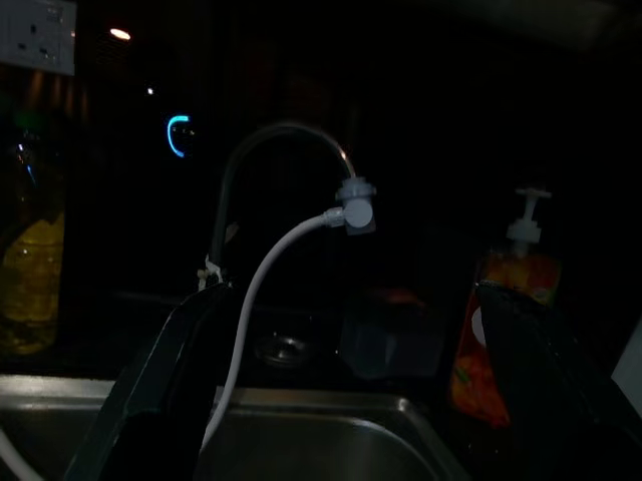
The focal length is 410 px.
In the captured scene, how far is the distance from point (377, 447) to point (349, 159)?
0.326m

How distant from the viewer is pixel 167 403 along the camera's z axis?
0.064 meters

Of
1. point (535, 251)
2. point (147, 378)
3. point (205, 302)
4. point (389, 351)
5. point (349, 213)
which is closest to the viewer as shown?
point (147, 378)

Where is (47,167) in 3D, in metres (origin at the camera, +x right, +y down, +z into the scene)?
(-0.284, -0.066, 0.418)

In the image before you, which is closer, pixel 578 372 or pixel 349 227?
pixel 578 372

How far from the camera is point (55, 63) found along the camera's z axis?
0.455 metres

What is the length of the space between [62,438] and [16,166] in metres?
0.278

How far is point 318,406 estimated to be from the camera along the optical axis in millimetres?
480

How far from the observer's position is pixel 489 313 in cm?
10.0

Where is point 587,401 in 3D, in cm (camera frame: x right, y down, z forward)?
(4.2, 2.7, 6.5)

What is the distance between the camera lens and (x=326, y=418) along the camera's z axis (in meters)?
0.472

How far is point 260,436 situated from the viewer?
18.03 inches

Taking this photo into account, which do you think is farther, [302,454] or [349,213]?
[302,454]

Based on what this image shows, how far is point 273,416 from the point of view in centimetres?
45.9

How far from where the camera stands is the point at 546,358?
0.075 metres

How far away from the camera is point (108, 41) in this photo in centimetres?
46.4

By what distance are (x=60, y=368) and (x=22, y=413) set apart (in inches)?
1.93

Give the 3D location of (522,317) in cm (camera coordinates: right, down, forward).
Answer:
(4.2, 1.8, 8.5)

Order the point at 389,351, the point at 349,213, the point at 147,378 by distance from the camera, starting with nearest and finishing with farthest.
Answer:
the point at 147,378, the point at 349,213, the point at 389,351

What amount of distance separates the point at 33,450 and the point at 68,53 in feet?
1.377

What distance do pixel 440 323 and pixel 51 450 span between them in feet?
1.495

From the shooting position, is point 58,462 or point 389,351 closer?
point 58,462

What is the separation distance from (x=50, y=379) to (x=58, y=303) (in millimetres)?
80
